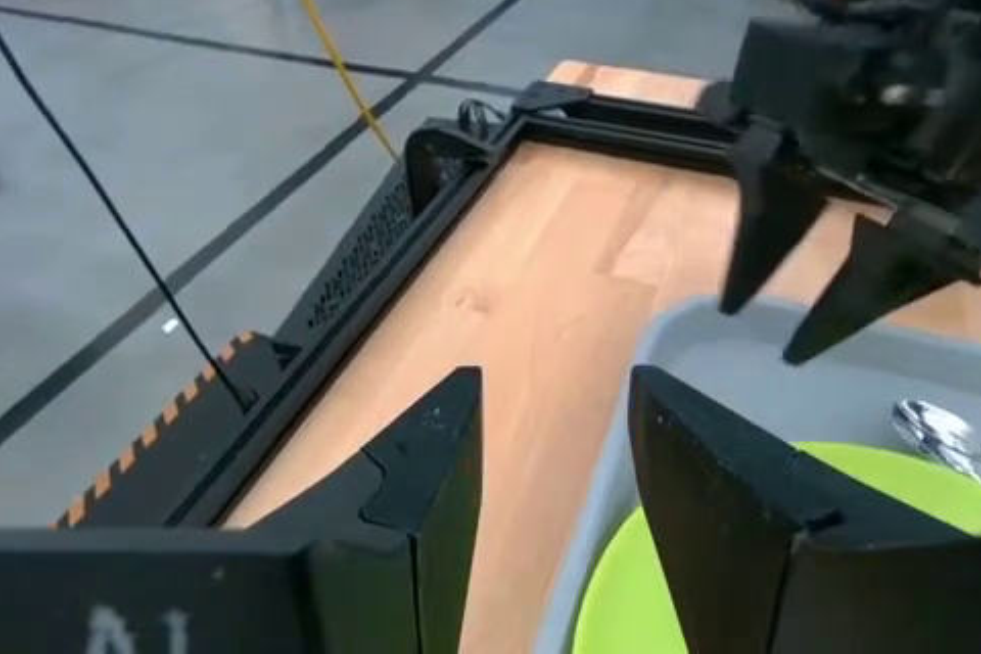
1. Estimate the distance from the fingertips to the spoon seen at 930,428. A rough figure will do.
approx. 13 in
